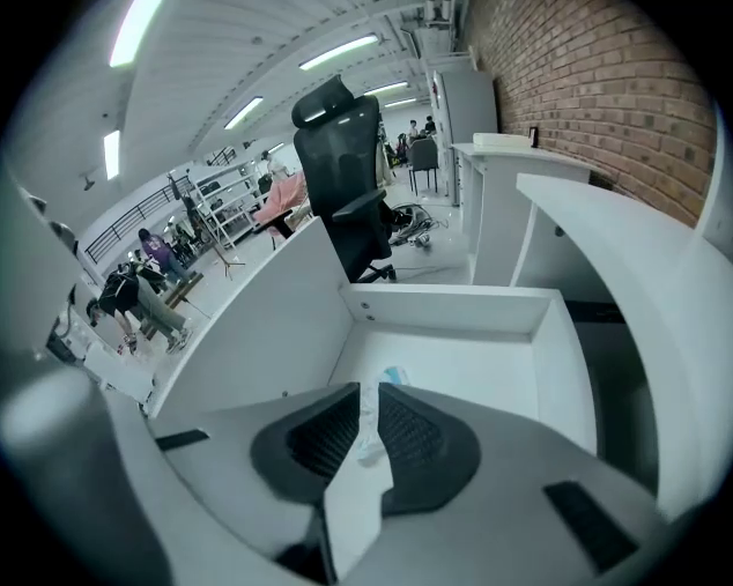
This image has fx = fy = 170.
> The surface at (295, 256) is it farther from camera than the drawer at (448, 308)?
No.
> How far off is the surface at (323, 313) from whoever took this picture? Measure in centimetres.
Around 23.1 centimetres.
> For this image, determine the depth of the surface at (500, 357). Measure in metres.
Around 0.193 metres.
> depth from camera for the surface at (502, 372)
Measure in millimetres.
Around 180 millimetres.
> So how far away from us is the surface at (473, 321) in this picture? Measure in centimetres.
Around 21.4 centimetres.
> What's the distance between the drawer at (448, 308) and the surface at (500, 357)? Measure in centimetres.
Around 10.2 centimetres.
